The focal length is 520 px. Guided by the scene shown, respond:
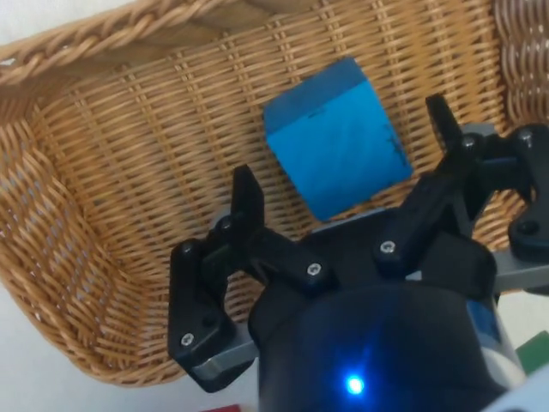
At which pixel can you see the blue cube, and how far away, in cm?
[336,149], 22.3 cm

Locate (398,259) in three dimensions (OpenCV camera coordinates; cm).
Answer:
(3.1, 1.1, 13.4)

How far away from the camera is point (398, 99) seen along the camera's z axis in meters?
0.272

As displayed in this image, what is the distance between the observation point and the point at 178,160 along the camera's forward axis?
281 mm

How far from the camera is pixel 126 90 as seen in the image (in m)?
0.264

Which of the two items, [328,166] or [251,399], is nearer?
[328,166]

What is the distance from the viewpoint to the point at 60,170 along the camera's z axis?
28.2 centimetres

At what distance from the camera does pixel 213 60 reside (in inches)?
10.21

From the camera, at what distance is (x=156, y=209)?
0.967 feet

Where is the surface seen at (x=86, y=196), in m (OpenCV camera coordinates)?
(-0.105, -0.010, 0.290)

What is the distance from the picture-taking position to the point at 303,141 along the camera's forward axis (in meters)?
0.222

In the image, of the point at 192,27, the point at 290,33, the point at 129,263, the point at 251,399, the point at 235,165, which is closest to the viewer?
the point at 192,27

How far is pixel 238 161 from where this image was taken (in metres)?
0.284

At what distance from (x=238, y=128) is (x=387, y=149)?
0.286 ft

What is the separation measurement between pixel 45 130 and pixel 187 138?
2.83 inches

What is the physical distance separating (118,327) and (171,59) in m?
0.156

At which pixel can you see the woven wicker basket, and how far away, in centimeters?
(111, 162), 28.1 centimeters

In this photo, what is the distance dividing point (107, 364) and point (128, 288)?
0.045 meters

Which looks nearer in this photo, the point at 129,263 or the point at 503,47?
the point at 503,47
